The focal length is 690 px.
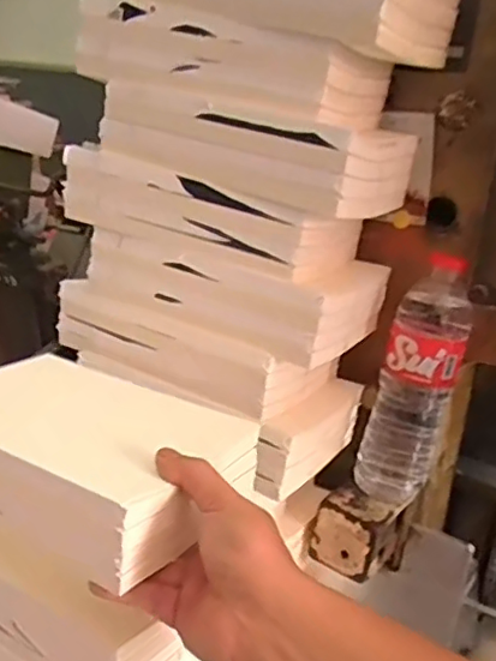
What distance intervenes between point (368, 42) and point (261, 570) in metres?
0.337

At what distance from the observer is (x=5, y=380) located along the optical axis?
0.535 m

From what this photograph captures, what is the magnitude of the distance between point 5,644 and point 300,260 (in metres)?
0.349

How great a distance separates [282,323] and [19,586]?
25.9 centimetres

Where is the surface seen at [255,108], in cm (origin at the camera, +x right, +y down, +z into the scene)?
(0.5, -16.0, 49.9)

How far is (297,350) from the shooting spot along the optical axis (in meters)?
0.515

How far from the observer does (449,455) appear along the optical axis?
677 mm

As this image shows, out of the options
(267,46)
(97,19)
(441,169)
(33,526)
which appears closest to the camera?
(33,526)

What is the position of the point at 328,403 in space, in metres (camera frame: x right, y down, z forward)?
(0.074, 0.067, 0.631)

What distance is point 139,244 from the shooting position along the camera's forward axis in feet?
1.851

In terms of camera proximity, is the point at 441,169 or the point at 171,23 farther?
the point at 441,169

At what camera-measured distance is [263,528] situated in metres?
0.395

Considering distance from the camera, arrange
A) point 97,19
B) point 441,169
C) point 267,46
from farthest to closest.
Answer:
point 441,169, point 97,19, point 267,46

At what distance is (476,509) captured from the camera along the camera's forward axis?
783mm

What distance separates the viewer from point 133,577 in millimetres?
401

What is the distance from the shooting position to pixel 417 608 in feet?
2.136

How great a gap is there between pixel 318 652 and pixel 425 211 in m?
0.405

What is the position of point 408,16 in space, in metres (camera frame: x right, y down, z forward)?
(0.112, -0.219, 0.482)

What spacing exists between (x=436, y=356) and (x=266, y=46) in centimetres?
27.7

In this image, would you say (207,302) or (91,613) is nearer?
(91,613)

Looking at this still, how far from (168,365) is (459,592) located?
339 millimetres

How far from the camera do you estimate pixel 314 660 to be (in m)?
0.342

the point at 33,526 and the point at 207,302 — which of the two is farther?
the point at 207,302
